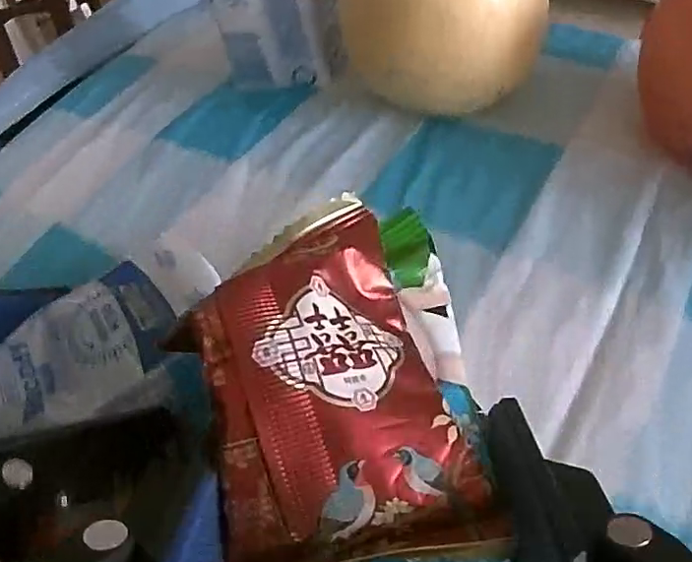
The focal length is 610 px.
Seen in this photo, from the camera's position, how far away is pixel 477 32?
0.605 ft

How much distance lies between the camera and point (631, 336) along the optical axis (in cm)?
14.9

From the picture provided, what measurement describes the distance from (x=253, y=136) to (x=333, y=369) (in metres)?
0.160

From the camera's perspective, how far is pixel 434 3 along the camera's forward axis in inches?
7.15

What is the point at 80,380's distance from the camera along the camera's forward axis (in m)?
0.148

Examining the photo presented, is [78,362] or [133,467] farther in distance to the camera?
[78,362]

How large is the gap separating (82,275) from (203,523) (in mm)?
146

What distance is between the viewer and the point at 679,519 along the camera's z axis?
0.115m

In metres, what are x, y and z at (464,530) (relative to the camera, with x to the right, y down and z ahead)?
(0.019, 0.041, 0.093)

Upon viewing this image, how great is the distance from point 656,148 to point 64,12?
1.369m

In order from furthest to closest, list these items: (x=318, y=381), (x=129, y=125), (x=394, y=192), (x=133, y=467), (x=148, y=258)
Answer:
1. (x=129, y=125)
2. (x=394, y=192)
3. (x=148, y=258)
4. (x=133, y=467)
5. (x=318, y=381)

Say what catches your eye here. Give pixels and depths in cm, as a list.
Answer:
- red foil wrapper (343, 402): 10.0 cm

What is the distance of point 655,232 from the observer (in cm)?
16.9

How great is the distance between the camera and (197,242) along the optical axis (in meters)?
0.205

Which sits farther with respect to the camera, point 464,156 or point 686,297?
point 464,156

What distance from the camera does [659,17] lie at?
0.169m

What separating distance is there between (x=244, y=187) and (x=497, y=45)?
4.06 inches

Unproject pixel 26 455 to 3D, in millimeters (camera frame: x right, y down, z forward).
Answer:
(-70, 38, 116)
